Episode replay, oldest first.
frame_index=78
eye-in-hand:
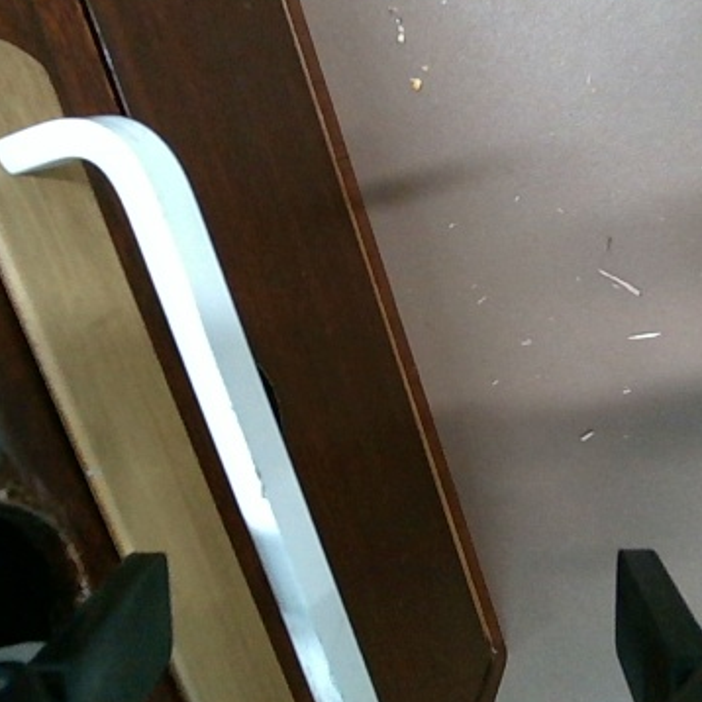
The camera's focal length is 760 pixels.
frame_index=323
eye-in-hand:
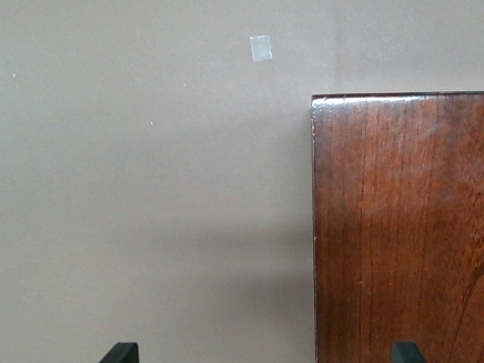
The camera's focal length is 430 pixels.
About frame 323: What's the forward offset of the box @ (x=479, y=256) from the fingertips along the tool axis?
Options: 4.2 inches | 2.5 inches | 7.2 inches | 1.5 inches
7.2 inches
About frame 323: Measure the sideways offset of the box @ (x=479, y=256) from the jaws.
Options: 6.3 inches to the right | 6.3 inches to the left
6.3 inches to the right
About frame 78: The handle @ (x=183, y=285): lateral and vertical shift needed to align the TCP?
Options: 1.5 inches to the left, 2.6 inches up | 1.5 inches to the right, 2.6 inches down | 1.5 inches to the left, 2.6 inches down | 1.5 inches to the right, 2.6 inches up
1.5 inches to the left, 2.6 inches up
